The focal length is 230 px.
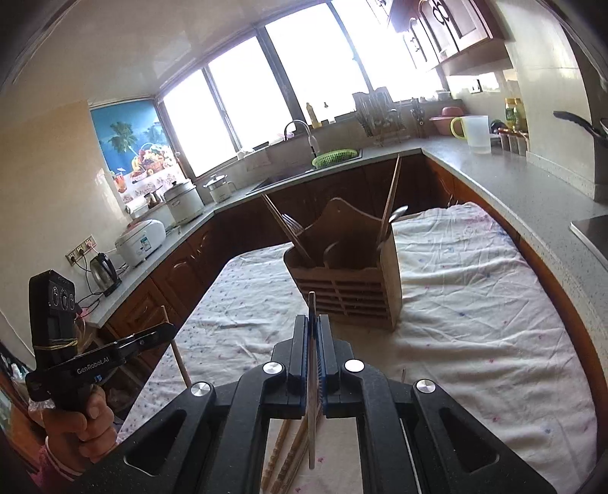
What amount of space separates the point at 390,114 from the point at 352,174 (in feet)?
1.811

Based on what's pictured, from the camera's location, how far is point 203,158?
1945 millimetres

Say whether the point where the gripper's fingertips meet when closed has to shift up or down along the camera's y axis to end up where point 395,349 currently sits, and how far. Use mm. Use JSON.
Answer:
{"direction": "down", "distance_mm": 78}

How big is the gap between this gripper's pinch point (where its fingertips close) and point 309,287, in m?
0.199

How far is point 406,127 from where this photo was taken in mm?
1263

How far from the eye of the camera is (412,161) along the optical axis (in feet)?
3.375

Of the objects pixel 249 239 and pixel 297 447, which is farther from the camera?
pixel 249 239

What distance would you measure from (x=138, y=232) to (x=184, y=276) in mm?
378

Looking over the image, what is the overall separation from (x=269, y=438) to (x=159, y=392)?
27.5cm

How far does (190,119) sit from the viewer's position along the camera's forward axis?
5.659ft

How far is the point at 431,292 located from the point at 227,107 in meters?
2.107

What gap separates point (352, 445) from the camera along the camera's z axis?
18.6 centimetres

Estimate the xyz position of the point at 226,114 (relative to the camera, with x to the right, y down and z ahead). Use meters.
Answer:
(-0.720, -1.277, 1.663)

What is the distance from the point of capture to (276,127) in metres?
1.681

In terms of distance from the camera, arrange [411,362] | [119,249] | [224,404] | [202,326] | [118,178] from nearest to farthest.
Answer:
1. [224,404]
2. [411,362]
3. [202,326]
4. [119,249]
5. [118,178]

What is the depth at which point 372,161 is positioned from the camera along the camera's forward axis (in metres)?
1.095

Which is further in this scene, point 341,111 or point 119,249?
point 341,111

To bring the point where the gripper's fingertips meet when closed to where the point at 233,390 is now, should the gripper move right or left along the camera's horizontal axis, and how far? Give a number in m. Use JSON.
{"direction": "left", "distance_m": 0.027}

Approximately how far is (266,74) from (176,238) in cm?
145.3

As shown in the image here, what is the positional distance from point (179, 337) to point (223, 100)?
199.1cm

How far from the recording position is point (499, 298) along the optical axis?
0.250m

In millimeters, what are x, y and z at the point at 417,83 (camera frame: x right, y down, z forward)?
(800, -1304, 1211)

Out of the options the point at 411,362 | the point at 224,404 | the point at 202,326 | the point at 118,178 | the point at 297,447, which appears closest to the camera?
the point at 224,404

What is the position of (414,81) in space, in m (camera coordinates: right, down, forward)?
(0.775, -1.318, 1.212)

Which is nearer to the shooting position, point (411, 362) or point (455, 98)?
point (411, 362)

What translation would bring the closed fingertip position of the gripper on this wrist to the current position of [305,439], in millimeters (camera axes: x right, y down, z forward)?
(-4, 164, 75)

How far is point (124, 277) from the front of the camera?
101.7 centimetres
